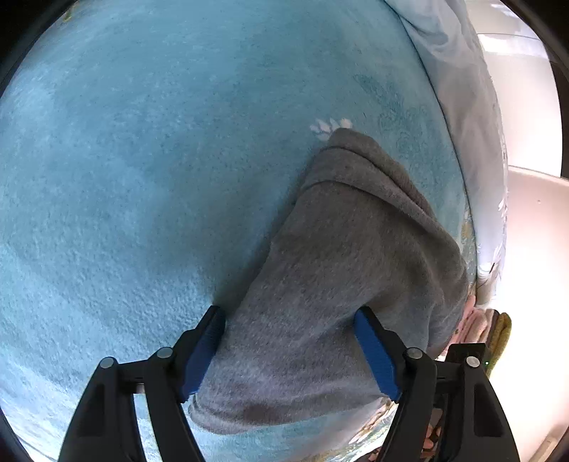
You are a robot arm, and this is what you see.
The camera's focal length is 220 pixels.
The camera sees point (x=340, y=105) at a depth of 100mm.
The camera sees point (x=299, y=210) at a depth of 95mm.
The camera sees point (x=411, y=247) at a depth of 113mm.
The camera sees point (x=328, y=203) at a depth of 96mm.
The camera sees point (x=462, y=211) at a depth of 232mm.
